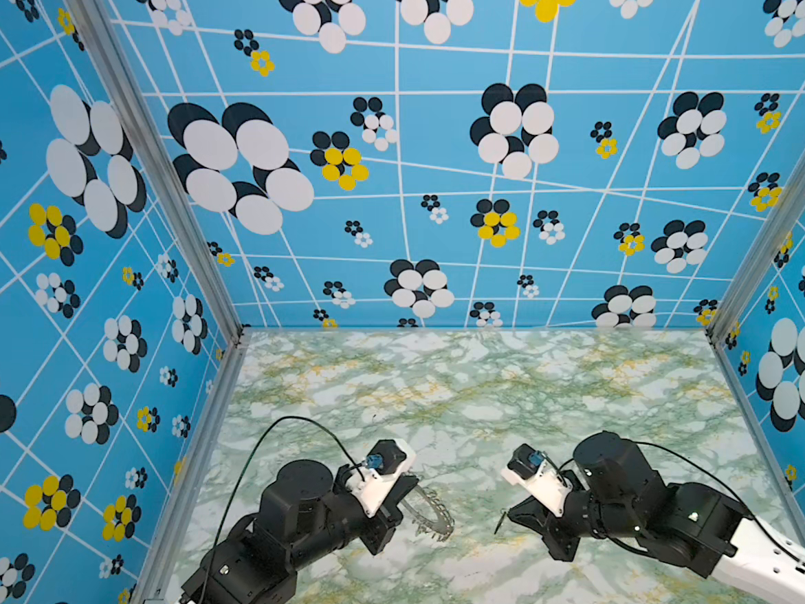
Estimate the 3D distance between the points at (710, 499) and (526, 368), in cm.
65.3
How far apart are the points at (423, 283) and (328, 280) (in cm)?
21.9
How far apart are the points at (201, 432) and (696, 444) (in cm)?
104.1
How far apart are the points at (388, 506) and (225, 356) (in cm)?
81.4
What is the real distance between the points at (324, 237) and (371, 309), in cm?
21.6
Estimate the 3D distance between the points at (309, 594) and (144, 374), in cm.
49.7
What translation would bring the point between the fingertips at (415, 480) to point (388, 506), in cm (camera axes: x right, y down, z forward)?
-2.8, 1.3, -8.7
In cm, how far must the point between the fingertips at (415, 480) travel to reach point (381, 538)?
11.1
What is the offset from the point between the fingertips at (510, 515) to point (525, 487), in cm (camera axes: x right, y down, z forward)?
0.6, -6.0, -9.3
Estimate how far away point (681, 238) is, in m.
1.067
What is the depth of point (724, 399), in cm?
109.5
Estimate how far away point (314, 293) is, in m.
1.185
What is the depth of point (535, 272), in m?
1.140
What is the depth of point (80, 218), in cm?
75.8
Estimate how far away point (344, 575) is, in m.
0.865
